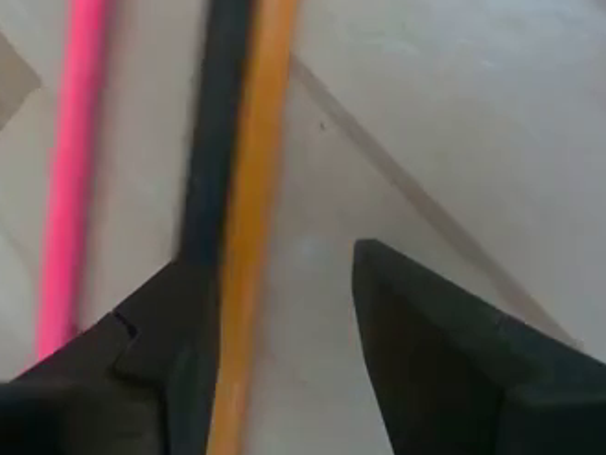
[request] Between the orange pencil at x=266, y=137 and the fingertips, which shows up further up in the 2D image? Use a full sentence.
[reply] The orange pencil at x=266, y=137 is further up in the 2D image.
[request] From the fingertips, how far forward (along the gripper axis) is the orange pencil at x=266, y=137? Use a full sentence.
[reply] The remaining forward travel before the fingers are even with the orange pencil at x=266, y=137 is 1.6 cm.
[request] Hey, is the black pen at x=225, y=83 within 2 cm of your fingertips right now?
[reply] No.
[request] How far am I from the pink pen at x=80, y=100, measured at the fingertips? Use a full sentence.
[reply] The distance separating the pink pen at x=80, y=100 from the fingertips is 5.8 cm.
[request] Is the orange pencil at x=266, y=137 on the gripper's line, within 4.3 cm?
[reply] Yes.
